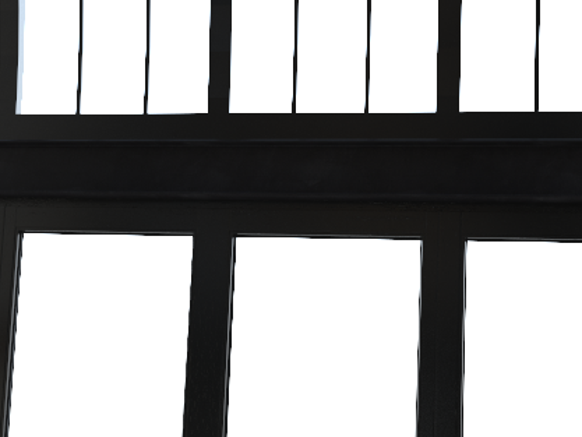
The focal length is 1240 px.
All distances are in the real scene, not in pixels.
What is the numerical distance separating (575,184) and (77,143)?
218 cm

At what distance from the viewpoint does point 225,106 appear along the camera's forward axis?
5.54 metres

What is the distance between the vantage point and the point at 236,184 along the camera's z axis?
5.44 meters

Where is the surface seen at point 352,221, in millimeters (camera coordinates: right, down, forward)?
(263, 13, 5369)

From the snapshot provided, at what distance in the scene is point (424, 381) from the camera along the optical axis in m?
5.20

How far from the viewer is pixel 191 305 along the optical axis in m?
5.42

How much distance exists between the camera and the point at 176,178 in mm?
5489

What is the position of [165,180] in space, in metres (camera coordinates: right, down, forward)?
(-0.56, -0.17, 5.50)

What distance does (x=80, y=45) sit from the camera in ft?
18.7

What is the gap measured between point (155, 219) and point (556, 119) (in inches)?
70.5

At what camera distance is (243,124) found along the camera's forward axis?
5.51m

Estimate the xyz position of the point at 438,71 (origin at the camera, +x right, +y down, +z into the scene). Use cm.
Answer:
(64, -63, 539)

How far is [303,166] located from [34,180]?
1244mm

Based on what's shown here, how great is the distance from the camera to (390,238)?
5358mm

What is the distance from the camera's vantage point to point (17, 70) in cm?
572
